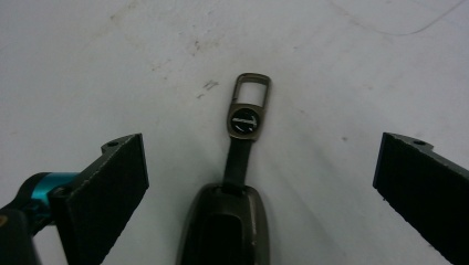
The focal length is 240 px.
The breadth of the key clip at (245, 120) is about 1.9 cm.
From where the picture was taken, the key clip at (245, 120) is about 12.9 cm away.
